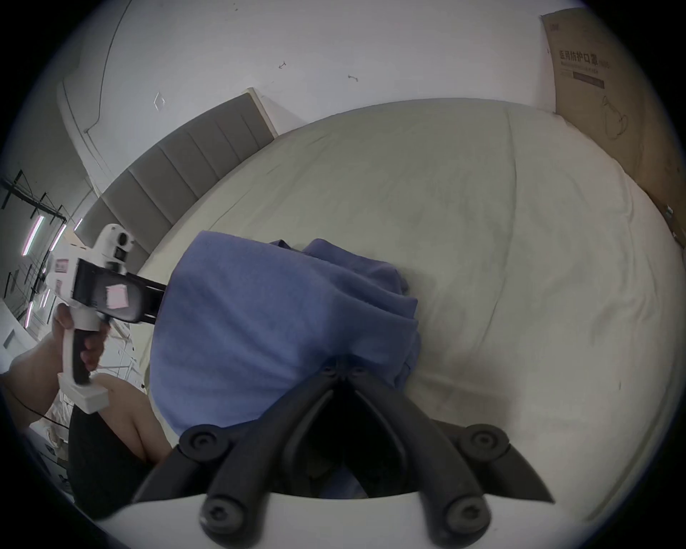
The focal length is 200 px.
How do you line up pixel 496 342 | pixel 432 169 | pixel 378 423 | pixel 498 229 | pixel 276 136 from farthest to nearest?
pixel 276 136, pixel 432 169, pixel 498 229, pixel 496 342, pixel 378 423

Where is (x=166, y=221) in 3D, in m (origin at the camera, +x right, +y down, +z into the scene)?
(-0.747, -0.226, 0.627)

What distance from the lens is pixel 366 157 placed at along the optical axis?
0.976 ft

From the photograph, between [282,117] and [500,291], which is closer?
[500,291]

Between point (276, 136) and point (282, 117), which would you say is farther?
point (276, 136)

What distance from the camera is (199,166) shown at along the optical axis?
69.9 centimetres

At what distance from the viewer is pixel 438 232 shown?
15.5 centimetres

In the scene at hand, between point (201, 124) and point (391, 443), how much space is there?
1187 millimetres

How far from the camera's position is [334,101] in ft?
2.591

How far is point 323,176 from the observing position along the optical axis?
0.302 m

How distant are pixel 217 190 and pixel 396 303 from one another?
78.8 cm

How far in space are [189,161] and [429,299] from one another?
1.055 metres

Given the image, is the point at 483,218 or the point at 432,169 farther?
the point at 432,169

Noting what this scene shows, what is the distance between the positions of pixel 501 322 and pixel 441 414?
66 millimetres

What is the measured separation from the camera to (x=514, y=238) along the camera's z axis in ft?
0.410

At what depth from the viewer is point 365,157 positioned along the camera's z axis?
0.301 metres

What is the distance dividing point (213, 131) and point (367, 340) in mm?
1149

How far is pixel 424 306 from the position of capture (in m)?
0.124

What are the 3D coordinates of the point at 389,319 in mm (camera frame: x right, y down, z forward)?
(25, 24, 104)

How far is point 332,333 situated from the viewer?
3.98 inches

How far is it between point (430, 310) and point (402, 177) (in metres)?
0.177

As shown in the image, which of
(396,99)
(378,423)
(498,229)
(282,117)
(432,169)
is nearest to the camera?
(378,423)

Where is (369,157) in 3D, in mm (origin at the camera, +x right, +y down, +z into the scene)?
(43, -193, 296)
